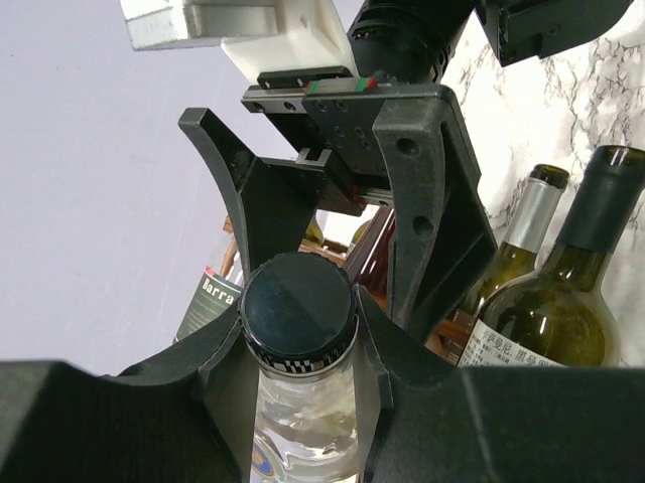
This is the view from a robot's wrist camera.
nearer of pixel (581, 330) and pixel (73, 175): Pixel (581, 330).
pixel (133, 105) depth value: 0.518 metres.
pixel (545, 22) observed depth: 0.179 metres.
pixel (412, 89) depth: 0.126 metres.
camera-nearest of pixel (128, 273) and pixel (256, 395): Pixel (256, 395).
